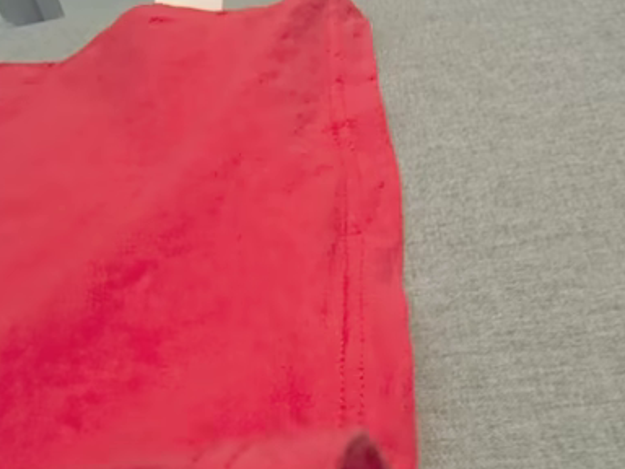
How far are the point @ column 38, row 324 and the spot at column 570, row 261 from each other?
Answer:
14.1 cm
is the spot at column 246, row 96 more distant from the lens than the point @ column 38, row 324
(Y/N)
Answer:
Y
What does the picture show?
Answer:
A red piece of cloth with visible stitching laid on a grey textured surface.
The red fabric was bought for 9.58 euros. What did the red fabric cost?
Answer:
9.58 euros
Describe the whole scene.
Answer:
A piece of red fabric with stitched lines along its right side lies on a grey, woven-looking surface. The fabric fills most of the left and middle of the view, with uneven darker patches on it. Small bits of grey and white things show at the top left, and a blurry reddish shape sits at the bottom edge.
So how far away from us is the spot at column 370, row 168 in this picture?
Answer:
25.3 cm
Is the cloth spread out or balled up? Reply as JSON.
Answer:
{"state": "spread out"}
